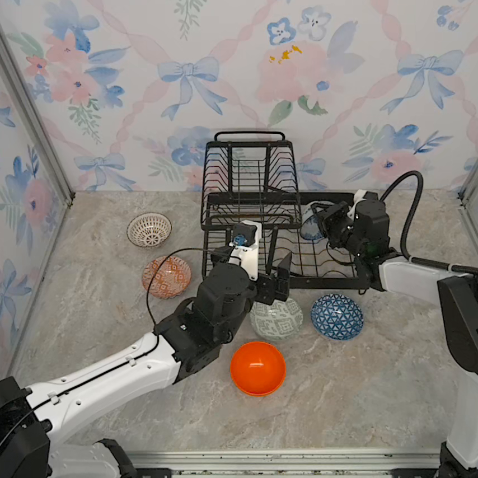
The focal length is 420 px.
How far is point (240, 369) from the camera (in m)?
0.858
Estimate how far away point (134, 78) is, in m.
0.991
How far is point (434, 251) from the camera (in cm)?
110.1
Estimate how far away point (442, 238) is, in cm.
112.3
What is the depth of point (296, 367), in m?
0.905
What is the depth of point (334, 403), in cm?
85.8
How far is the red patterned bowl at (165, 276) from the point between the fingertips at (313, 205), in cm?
39.8
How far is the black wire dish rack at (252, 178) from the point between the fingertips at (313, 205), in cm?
15.6
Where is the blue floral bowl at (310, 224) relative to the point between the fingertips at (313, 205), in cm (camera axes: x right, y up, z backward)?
-0.7, -4.4, 1.0
